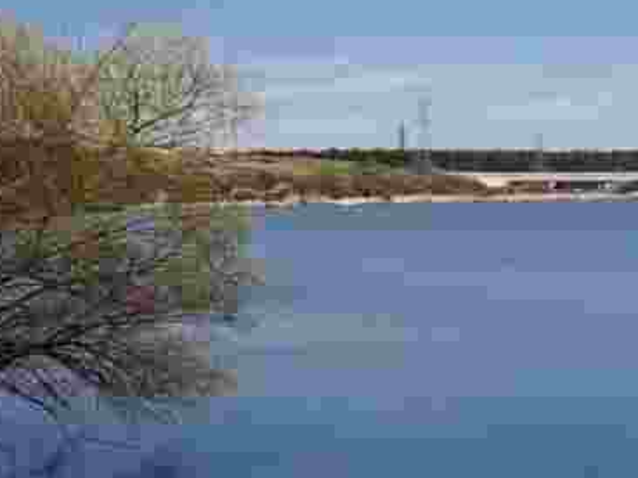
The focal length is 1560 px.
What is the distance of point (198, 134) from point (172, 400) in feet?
16.7

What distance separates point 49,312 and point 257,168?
11786 millimetres

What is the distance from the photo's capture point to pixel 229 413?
117 feet

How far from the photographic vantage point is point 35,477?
93.7 feet

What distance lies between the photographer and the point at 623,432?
32.1 metres

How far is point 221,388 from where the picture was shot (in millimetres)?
29402

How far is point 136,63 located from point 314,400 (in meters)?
12.6

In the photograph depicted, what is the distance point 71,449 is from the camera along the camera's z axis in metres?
31.5

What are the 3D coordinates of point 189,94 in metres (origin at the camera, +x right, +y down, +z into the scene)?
(-2.22, -2.50, 27.48)

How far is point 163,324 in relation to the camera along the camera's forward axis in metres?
28.1

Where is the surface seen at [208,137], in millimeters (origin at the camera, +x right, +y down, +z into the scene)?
(-1917, -1776, 27824)

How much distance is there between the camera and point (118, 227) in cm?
2726

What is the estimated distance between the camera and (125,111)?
1069 inches

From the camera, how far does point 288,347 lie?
4745 centimetres

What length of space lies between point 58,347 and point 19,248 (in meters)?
2.18

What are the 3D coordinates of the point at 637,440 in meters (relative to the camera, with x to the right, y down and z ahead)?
(6.44, 4.09, 31.04)
